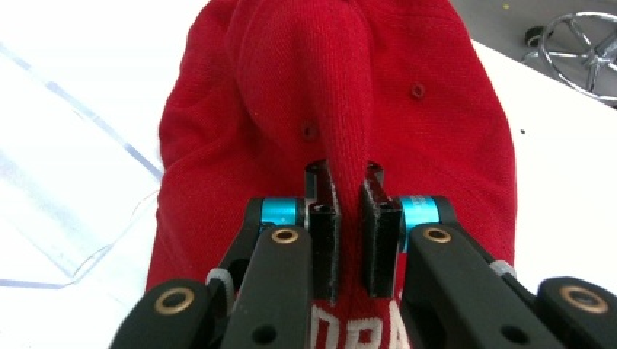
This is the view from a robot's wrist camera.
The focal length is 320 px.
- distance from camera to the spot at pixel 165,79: 196 mm
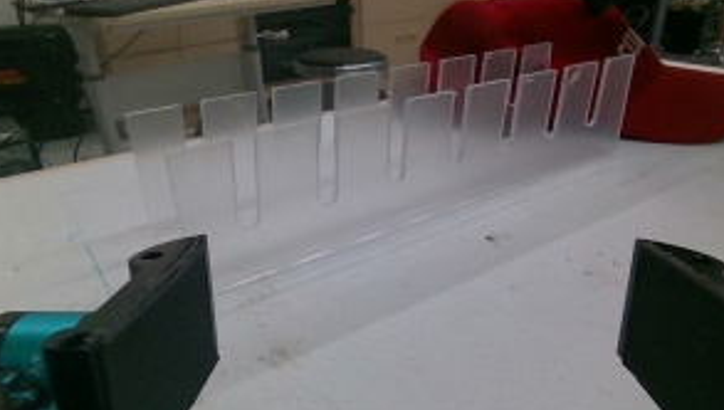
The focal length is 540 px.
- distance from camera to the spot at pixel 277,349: 202 mm
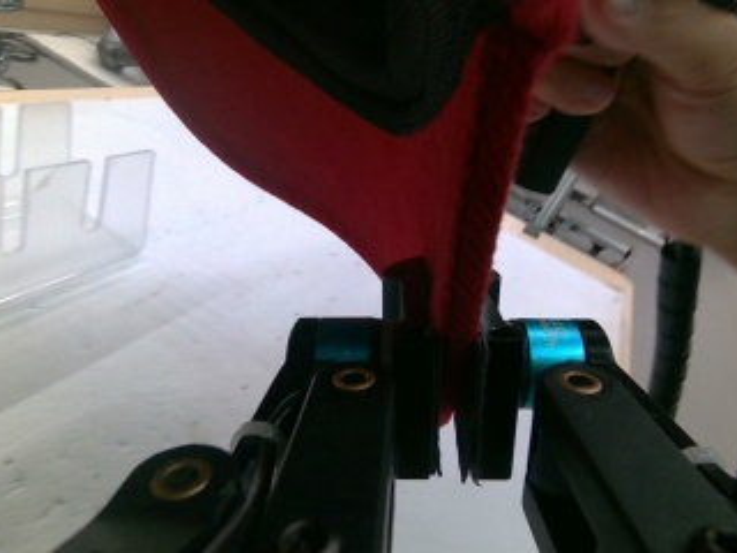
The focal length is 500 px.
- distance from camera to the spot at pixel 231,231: 357 mm
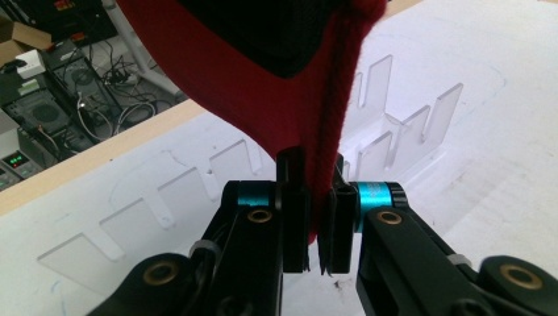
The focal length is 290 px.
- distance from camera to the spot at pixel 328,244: 86 mm
